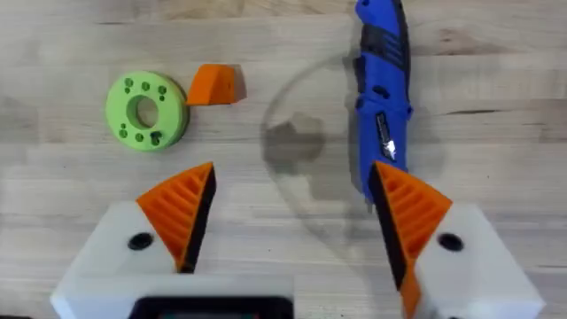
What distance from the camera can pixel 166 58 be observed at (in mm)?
365

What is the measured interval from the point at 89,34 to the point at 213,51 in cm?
14.6

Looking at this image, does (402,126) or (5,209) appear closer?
(402,126)

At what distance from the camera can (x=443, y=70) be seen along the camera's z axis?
337 millimetres

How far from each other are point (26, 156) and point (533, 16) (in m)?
0.594

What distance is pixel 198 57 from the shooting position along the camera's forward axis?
361mm

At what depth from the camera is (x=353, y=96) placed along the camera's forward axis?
0.351 meters

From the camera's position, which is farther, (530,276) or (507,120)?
(530,276)

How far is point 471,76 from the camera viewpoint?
33.6cm

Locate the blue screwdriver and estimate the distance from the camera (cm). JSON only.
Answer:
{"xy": [383, 97], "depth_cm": 31.2}

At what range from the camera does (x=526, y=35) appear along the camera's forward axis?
0.324 meters

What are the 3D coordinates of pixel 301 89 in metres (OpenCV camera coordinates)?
(0.016, -0.071, 0.356)

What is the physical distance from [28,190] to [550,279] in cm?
63.6

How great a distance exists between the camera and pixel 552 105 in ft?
1.091

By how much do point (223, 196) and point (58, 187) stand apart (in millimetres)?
214

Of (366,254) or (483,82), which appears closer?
(483,82)

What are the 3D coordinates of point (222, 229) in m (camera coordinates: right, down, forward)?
(-0.079, 0.092, 0.396)

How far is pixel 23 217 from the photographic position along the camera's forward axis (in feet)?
1.384
